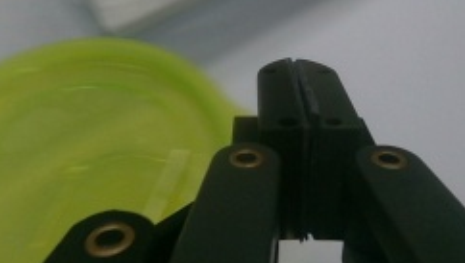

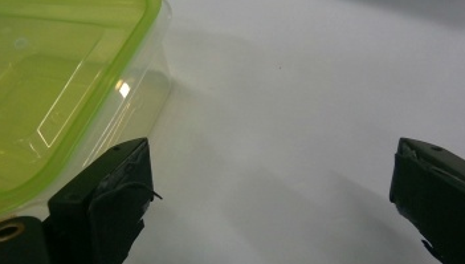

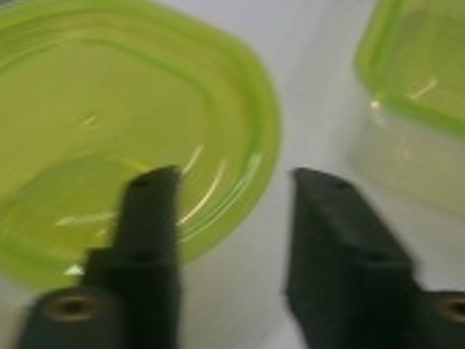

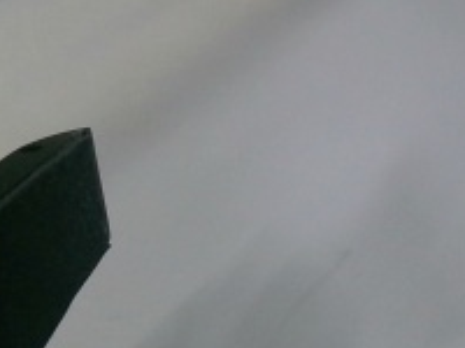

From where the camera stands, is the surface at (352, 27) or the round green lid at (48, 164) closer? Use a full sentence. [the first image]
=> In the comparison between the surface at (352, 27) and the round green lid at (48, 164), the closer to the camera is the round green lid at (48, 164).
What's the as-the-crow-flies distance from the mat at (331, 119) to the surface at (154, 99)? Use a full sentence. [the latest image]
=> The mat at (331, 119) and the surface at (154, 99) sit about 6.0cm from each other.
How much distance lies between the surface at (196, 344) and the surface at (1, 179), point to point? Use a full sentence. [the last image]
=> Going straight from the surface at (196, 344) to the surface at (1, 179) covers 7.3cm.
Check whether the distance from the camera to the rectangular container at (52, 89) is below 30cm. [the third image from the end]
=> yes
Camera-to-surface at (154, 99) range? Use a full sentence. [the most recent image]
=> Along the camera's viewing axis, the surface at (154, 99) is 17.6cm out.
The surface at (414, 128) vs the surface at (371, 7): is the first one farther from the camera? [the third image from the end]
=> no
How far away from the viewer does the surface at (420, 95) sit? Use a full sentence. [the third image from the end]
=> In camera coordinates, the surface at (420, 95) has a depth of 13.3cm.
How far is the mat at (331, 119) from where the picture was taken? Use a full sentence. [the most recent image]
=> Measured from the camera, the mat at (331, 119) is 16.9cm away.
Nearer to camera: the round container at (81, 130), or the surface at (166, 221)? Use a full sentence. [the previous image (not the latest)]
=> In the depth comparison of the round container at (81, 130) and the surface at (166, 221), the closer one is the surface at (166, 221).
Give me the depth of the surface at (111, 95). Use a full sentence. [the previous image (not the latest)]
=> The camera sees the surface at (111, 95) at a depth of 19.4cm.
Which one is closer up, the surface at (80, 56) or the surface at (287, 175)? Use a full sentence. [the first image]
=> Comparing the surface at (80, 56) with the surface at (287, 175), the nearer to the camera is the surface at (287, 175).
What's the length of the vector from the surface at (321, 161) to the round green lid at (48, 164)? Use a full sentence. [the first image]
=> The segment joining the surface at (321, 161) and the round green lid at (48, 164) has a length of 15.2cm.
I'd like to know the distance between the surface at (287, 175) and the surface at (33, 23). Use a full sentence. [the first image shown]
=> The distance separating the surface at (287, 175) and the surface at (33, 23) is roughly 22.0cm.
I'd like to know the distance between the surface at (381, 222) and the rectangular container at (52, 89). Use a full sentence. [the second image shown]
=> distance from the surface at (381, 222) to the rectangular container at (52, 89) is roughly 20.1cm
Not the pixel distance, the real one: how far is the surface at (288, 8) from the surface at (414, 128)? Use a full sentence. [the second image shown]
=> The 3D distance between the surface at (288, 8) and the surface at (414, 128) comes to 10.4cm.
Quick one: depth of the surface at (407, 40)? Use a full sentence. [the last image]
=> The surface at (407, 40) is at a depth of 18.7cm.
